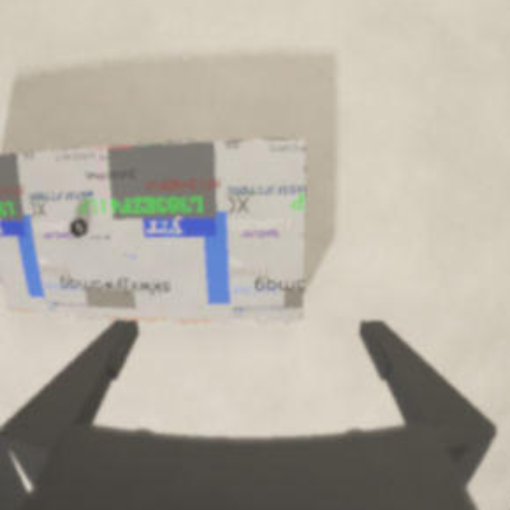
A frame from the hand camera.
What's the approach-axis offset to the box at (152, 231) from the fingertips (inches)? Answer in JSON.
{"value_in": 3}
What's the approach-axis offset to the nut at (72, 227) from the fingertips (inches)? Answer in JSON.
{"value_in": 3}
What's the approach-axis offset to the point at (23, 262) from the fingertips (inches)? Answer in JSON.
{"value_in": 3}
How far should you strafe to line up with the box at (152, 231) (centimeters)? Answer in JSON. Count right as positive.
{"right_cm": -5}
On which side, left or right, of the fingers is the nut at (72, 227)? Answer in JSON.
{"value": "left"}
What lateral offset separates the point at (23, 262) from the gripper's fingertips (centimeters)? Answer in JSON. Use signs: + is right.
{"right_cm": -14}
